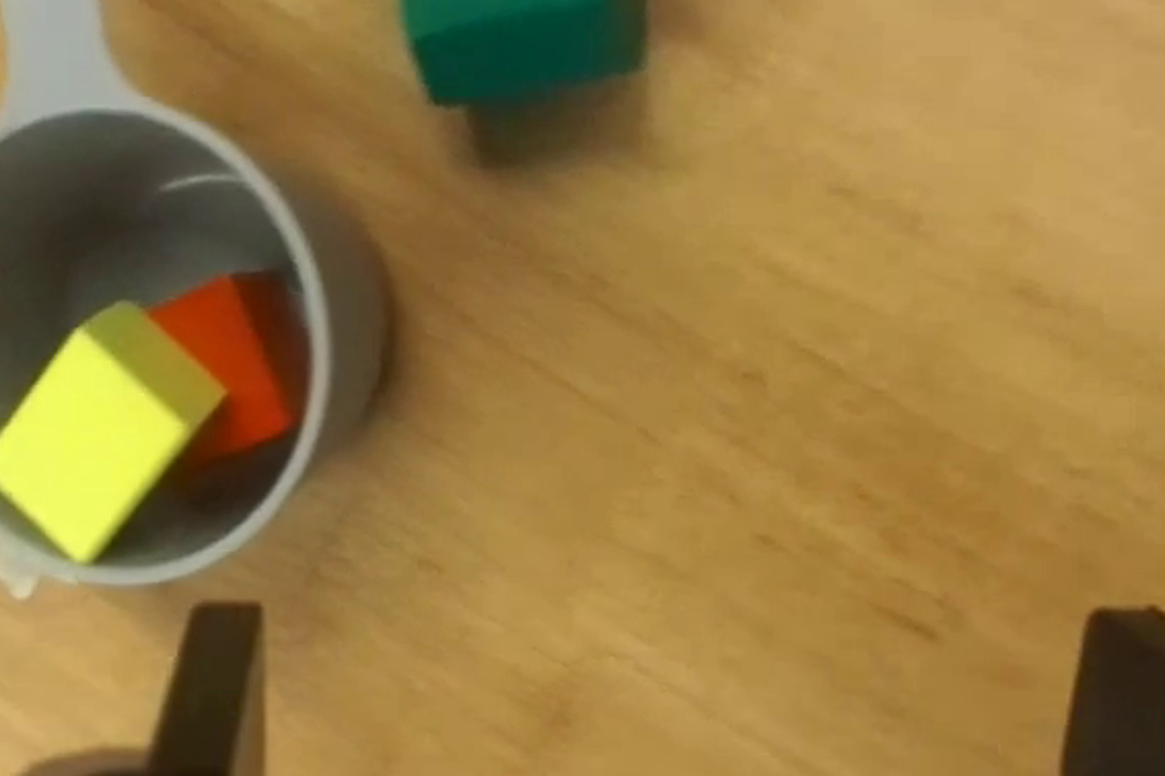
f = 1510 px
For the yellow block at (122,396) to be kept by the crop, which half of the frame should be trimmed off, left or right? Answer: right
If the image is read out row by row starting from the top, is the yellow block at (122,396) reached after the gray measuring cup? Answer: yes
